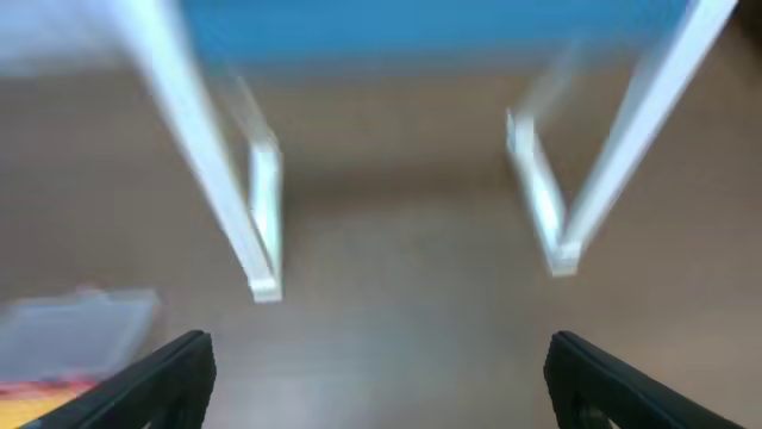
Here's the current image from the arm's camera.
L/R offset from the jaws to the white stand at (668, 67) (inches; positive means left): -6
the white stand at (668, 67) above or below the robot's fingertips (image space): above
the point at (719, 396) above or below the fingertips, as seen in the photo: below
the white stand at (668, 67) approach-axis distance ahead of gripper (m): 0.16
